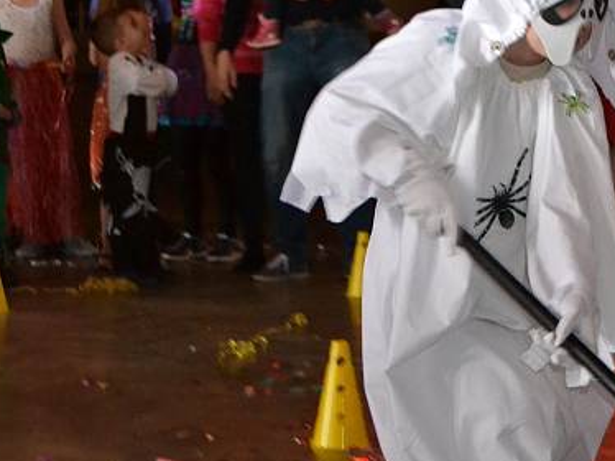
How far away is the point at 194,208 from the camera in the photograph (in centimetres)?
788

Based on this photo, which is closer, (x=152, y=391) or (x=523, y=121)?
(x=523, y=121)

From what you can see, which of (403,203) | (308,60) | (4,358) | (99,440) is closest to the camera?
(403,203)

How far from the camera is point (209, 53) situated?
7177 mm

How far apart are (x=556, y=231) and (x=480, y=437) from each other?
1.17 ft

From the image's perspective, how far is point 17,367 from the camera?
5.12m

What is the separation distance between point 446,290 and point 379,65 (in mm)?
395

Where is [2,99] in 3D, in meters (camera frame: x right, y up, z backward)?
(-1.17, 0.50, -6.78)

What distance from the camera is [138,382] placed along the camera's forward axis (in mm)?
4910

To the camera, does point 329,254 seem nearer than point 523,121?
No

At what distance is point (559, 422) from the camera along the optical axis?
293 centimetres

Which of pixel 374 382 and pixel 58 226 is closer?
pixel 374 382

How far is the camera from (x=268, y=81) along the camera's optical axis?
6649 millimetres

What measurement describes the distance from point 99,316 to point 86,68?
14.7 feet

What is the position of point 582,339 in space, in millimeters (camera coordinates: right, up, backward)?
(450, -179, -2857)

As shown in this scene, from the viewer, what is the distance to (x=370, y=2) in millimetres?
6584

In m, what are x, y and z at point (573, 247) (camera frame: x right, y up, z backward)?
(0.43, -0.03, -2.84)

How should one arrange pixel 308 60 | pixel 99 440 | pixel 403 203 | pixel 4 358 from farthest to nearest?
1. pixel 308 60
2. pixel 4 358
3. pixel 99 440
4. pixel 403 203

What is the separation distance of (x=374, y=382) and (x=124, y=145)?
13.1 feet

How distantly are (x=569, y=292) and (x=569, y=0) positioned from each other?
1.53 feet

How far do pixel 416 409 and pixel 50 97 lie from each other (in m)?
4.98

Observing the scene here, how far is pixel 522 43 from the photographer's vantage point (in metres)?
2.88

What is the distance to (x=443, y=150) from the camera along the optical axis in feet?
9.46
